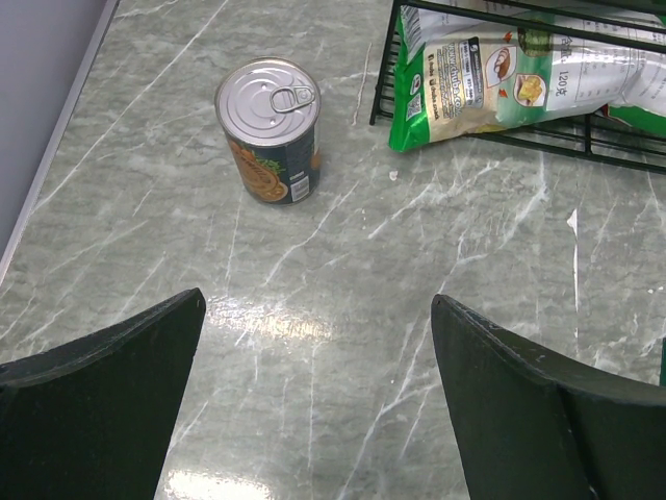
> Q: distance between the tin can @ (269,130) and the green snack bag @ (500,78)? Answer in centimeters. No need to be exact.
19 cm.
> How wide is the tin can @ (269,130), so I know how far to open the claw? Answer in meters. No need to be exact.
0.06 m.
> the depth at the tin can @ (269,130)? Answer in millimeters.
282 mm.
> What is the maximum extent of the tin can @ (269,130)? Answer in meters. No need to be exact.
0.12 m.
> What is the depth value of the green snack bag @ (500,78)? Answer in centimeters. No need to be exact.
32 cm.
